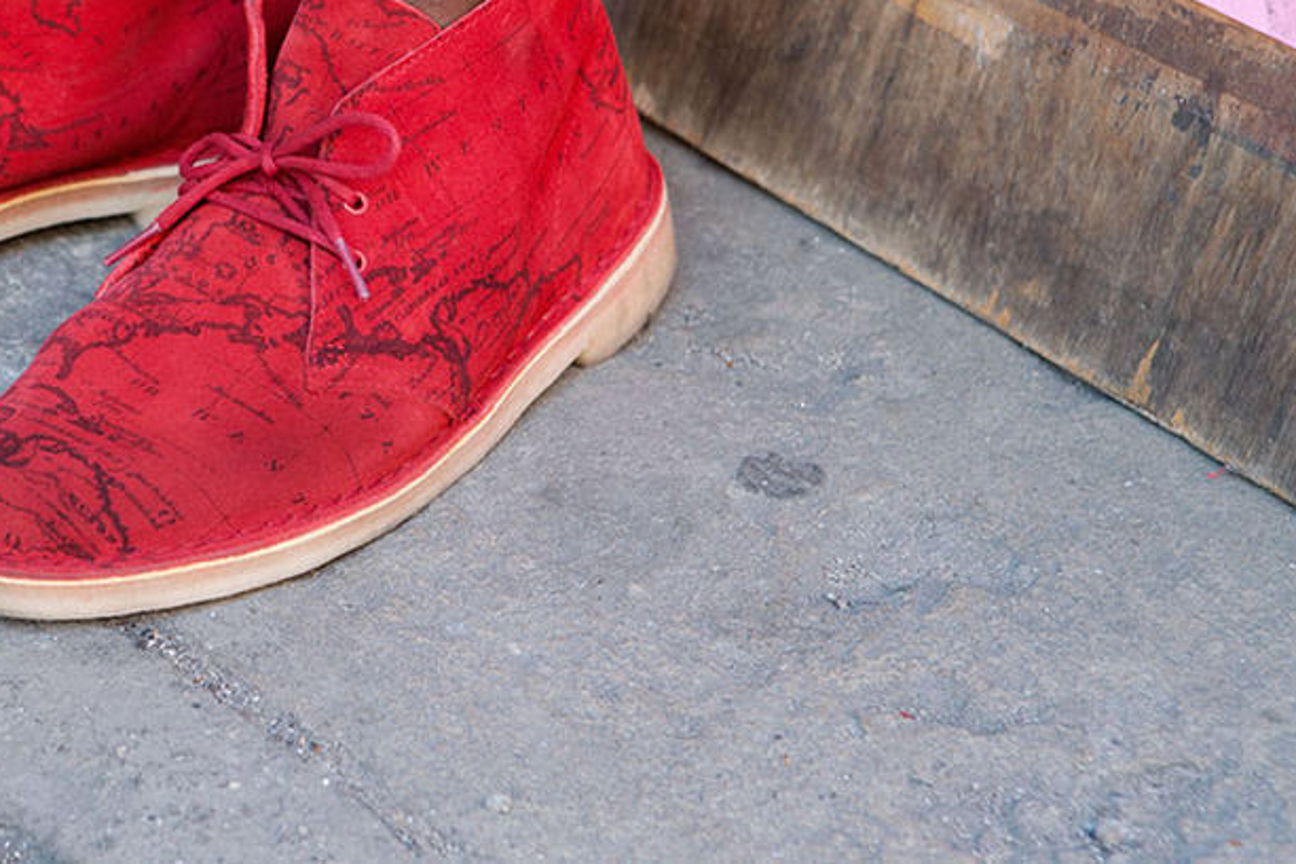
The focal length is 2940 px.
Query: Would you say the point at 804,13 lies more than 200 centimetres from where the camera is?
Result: nope
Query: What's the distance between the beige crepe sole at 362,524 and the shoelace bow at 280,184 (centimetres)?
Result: around 11.2 centimetres
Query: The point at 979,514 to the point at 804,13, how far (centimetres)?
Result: around 21.6 centimetres
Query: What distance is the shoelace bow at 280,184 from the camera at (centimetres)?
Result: around 94.5 centimetres
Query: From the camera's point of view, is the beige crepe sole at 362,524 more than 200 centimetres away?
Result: nope
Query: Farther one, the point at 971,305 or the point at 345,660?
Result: the point at 971,305
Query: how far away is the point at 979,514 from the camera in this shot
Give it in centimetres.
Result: around 97.1 centimetres
